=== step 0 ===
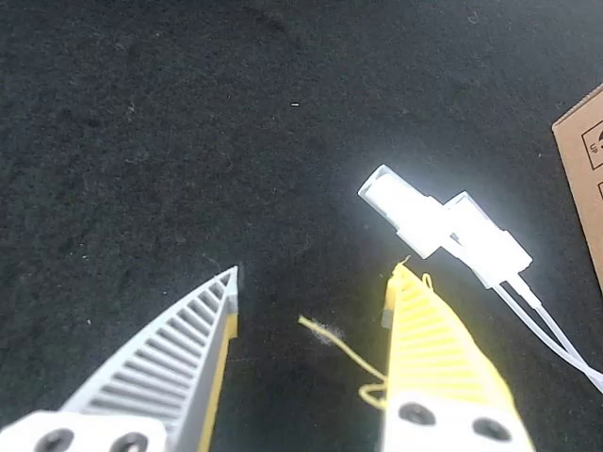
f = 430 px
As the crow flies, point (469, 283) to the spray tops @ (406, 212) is 4.5 cm.
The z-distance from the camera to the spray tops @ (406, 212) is 19.0 cm.
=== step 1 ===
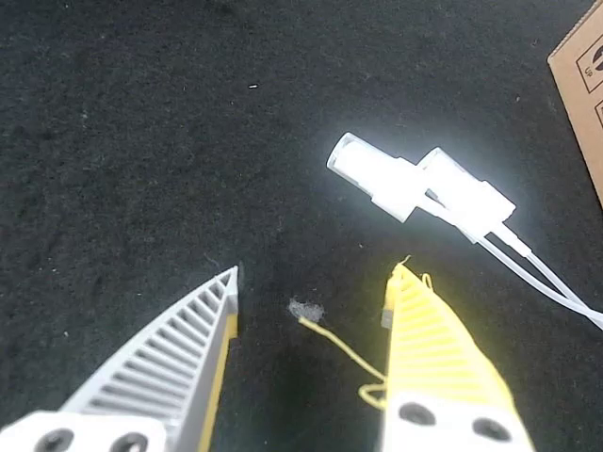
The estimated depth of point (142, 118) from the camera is 18.5 cm.
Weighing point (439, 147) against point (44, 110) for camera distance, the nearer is point (44, 110).
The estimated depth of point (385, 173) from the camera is 18.2 cm.
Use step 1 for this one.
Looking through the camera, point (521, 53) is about 25.1 cm away.
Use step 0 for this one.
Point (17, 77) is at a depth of 17.4 cm.
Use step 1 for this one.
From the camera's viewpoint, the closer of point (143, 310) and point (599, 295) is point (143, 310).
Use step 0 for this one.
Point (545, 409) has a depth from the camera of 17.9 cm.
